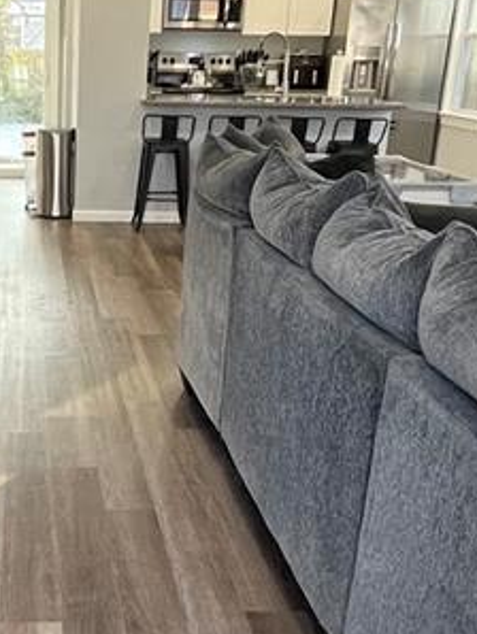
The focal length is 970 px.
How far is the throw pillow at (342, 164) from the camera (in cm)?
488.7
